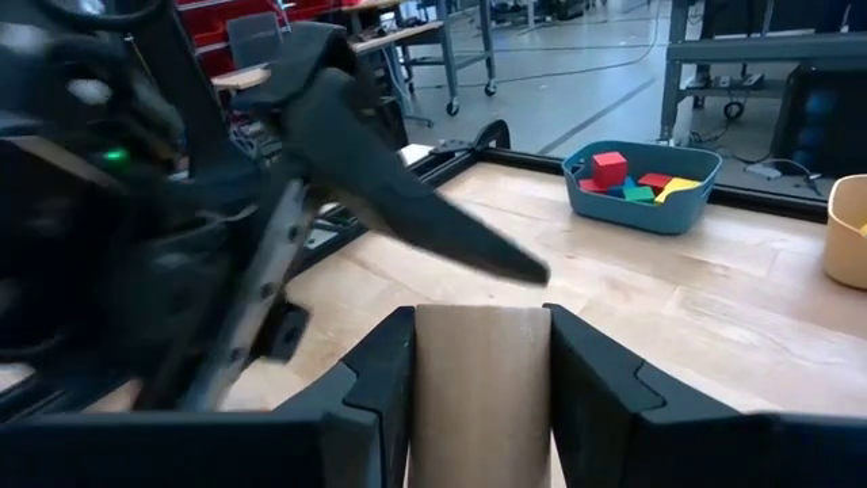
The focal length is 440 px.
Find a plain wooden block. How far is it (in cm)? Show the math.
Location: (480, 441)
Opposite edges: (415, 396), (547, 396)
Size in the image = 547 - 415 = 132 px
Actual size: about 2.6 cm
Depth = focal length * actual size / size in the image = 440 * 2.6 / 132 = 8.7 cm
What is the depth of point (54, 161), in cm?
9.7
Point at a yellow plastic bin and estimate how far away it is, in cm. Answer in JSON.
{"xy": [844, 259], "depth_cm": 35.2}
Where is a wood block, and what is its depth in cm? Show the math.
Location: (610, 161)
Opposite edges: (592, 170), (626, 170)
Size in the image = 626 - 592 = 34 px
Actual size: about 3.7 cm
Depth = focal length * actual size / size in the image = 440 * 3.7 / 34 = 47.9 cm
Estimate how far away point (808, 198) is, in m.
0.446
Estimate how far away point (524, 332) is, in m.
0.085
